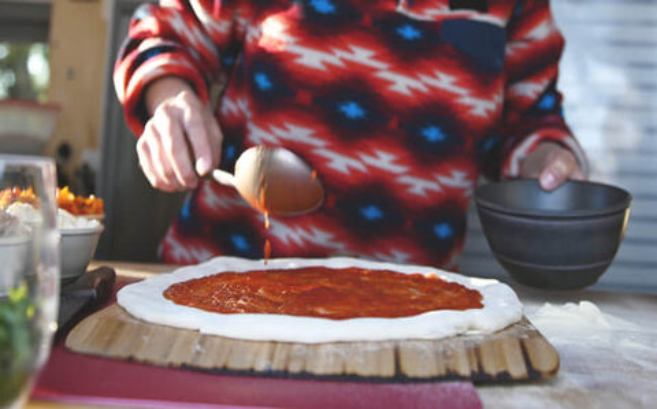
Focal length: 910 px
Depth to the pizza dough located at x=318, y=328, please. I'd estimate 65.2 cm.
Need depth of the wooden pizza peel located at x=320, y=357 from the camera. It's about 62.7 cm away.
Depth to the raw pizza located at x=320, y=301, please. The camera is 73.3 cm from the raw pizza located at x=320, y=301.
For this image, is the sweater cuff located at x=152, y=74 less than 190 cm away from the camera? Yep.
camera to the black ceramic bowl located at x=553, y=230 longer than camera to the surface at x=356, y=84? Nope.
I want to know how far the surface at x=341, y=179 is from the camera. Roughly 93.5 cm from the viewpoint.
